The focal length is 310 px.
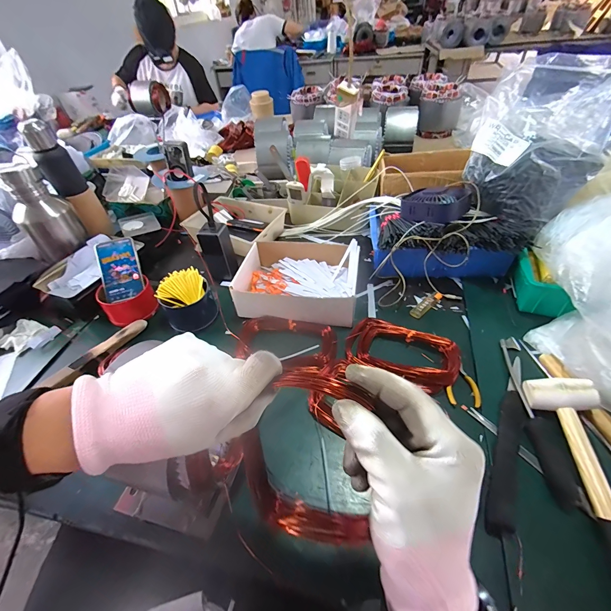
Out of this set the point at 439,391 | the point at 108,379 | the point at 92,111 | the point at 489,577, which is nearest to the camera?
the point at 108,379

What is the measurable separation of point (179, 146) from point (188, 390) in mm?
807

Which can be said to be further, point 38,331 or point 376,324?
point 38,331

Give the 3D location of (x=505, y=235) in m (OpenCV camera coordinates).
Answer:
(0.374, -0.131, 0.571)

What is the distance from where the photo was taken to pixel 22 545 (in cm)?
106.3

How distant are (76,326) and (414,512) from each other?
736mm

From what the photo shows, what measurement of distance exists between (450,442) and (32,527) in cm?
154.0

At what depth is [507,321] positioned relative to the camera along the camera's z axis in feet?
1.872

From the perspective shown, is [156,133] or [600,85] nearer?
[600,85]

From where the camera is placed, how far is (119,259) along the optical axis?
656 mm

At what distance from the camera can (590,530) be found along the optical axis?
347 millimetres

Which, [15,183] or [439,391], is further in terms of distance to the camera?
[15,183]

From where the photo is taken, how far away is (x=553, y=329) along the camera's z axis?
53.8 centimetres

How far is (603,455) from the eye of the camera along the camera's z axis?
0.413 metres

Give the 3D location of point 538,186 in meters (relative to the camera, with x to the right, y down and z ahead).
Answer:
(0.436, -0.222, 0.570)

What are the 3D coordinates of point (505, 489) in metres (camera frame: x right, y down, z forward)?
(0.246, 0.226, 0.375)

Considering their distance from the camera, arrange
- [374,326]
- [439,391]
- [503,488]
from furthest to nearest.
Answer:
[374,326], [439,391], [503,488]

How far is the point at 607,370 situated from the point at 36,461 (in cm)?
64.5

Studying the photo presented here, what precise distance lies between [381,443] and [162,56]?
2027 millimetres

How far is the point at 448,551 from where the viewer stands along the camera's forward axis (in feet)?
0.550

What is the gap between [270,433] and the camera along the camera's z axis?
18.70 inches

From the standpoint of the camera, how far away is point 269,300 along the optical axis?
24.24 inches

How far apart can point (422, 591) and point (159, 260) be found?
84.1cm
